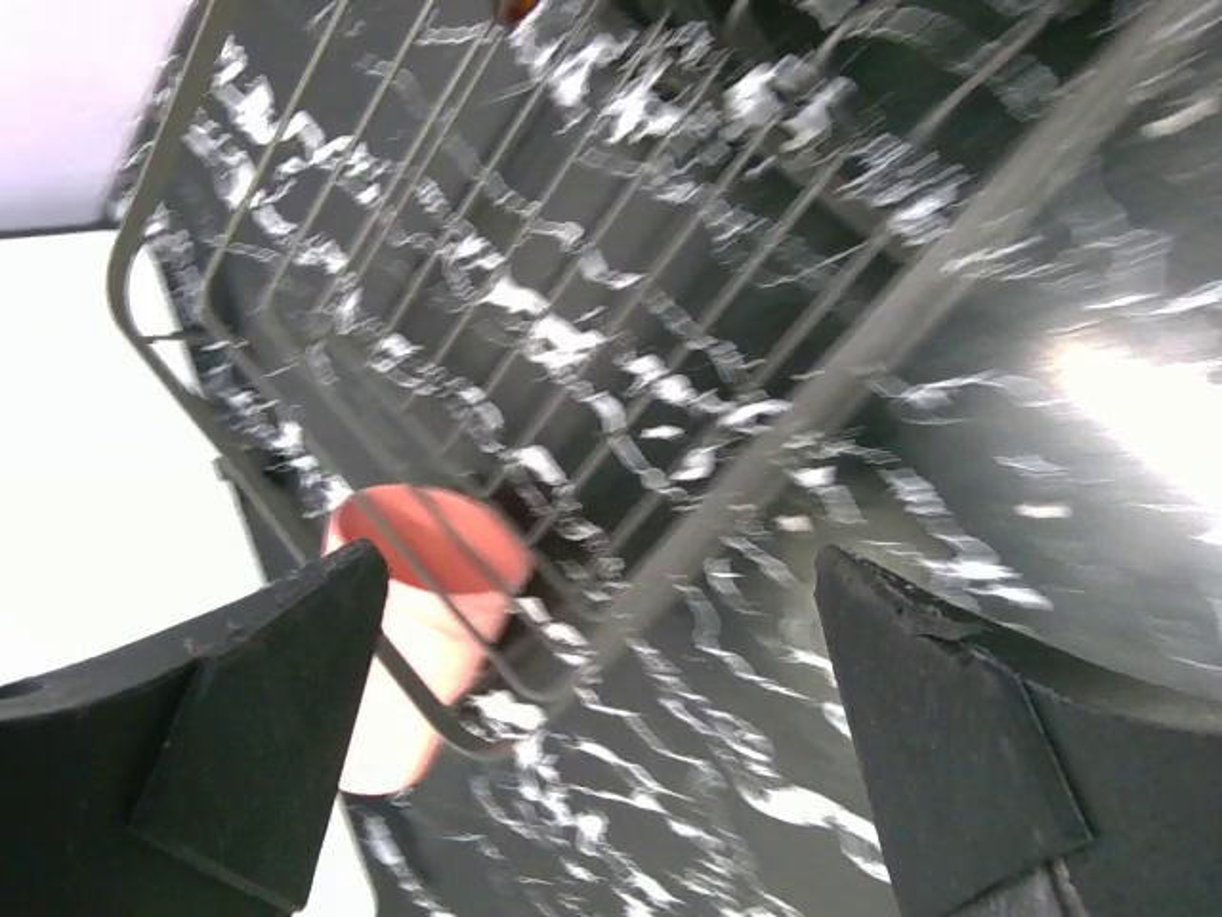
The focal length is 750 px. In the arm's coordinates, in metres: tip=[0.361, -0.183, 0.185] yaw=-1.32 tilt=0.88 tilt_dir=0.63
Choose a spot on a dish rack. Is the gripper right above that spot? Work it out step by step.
Dish rack: pixel (736, 96)
Going straight down, the gripper lands at: (781, 490)
Gap right in the image ≈ -0.021 m
Gap up in the image ≈ 0.161 m
Image right, in the arm's axes = (cos(yaw), sin(yaw)) = (cos(-1.32), sin(-1.32)) = (0.248, -0.969)
Image up, in the arm's axes = (-sin(yaw), cos(yaw)) = (0.969, 0.248)
Move = gap right × image right + gap up × image up = -0.021 × (0.248, -0.969) + 0.161 × (0.969, 0.248) = (0.151, 0.060) m
New position = tip + move = (0.361, -0.183) + (0.151, 0.060) = (0.512, -0.123) m
Length of the move = √(0.151² + 0.060²) = 0.162 m
Lined up (within 0.02 m)? 0.162 ≥ 0.02, so no
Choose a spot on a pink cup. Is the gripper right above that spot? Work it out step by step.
Pink cup: pixel (392, 749)
Going straight down, the gripper lands at: (781, 490)
Gap right in the image ≈ -0.152 m
Gap up in the image ≈ -0.114 m
Image right, in the arm's axes = (cos(yaw), sin(yaw)) = (cos(-1.32), sin(-1.32)) = (0.248, -0.969)
Image up, in the arm's axes = (-sin(yaw), cos(yaw)) = (0.969, 0.248)
Move = gap right × image right + gap up × image up = -0.152 × (0.248, -0.969) + (-0.114) × (0.969, 0.248) = (-0.148, 0.119) m
New position = tip + move = (0.361, -0.183) + (-0.148, 0.119) = (0.213, -0.064) m
Length of the move = √((-0.148)² + 0.119²) = 0.190 m
Lined up (within 0.02 m)? 0.190 ≥ 0.02, so no
